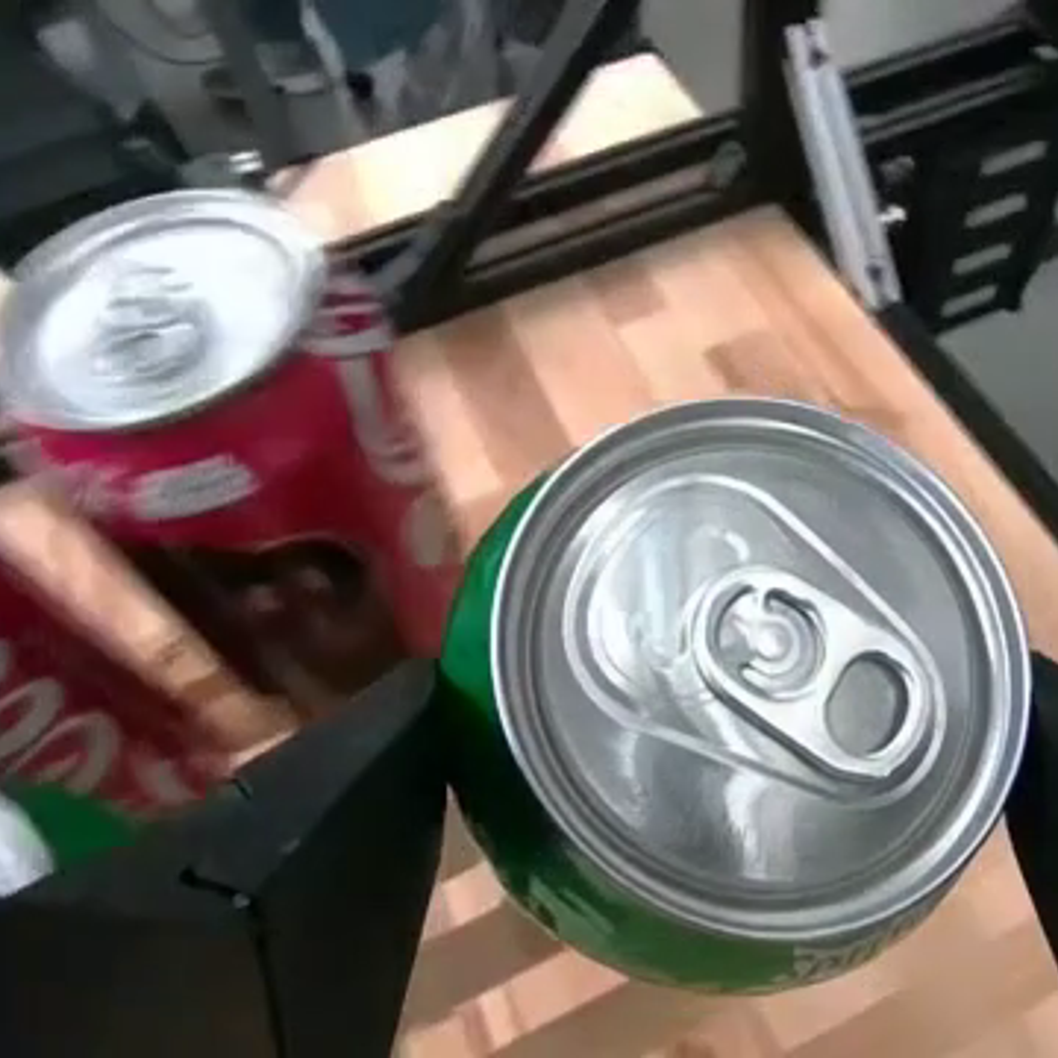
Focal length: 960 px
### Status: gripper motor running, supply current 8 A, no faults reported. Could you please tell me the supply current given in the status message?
8 A

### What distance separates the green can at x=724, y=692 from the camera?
92 millimeters

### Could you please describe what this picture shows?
A drink can sits between black gripper jaws above a wooden surface, with blurry red drink packaging to the left and dark metal framework behind.

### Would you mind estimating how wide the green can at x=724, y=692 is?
62 millimeters

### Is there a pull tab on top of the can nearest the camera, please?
Yes, there is.

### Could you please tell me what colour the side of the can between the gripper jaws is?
The side of the can is green.

